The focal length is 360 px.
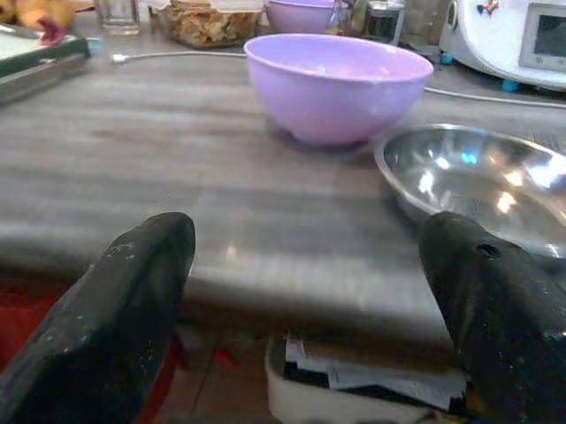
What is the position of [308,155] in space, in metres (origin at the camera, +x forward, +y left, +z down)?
(0.268, -0.017, -0.044)

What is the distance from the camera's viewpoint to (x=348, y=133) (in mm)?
260

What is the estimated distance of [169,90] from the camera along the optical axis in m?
0.350

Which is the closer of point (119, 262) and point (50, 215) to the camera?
point (119, 262)

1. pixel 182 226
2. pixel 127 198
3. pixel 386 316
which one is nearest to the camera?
pixel 182 226

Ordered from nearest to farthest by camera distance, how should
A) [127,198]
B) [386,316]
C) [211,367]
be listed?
[386,316] < [127,198] < [211,367]

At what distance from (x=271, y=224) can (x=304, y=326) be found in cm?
6.0

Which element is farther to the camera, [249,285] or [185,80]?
[185,80]

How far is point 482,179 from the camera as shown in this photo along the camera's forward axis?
9.90 inches

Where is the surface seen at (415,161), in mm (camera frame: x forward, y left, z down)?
(253, -92, -37)

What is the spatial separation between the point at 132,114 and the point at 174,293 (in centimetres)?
25.8

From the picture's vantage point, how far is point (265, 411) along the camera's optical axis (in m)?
0.813

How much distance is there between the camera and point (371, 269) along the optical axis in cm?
18.1

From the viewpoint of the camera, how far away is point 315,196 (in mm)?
227

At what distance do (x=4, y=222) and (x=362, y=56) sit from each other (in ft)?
0.967

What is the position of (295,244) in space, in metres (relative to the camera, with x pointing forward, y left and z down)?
(0.191, -0.005, 0.016)

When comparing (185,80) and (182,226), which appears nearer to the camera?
(182,226)

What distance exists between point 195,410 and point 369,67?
0.796 meters

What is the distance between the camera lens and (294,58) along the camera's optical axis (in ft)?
1.053

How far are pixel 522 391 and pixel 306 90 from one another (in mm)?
207

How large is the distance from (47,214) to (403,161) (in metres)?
0.221

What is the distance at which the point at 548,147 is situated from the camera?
1.066 feet

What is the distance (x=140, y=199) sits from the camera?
0.212 metres
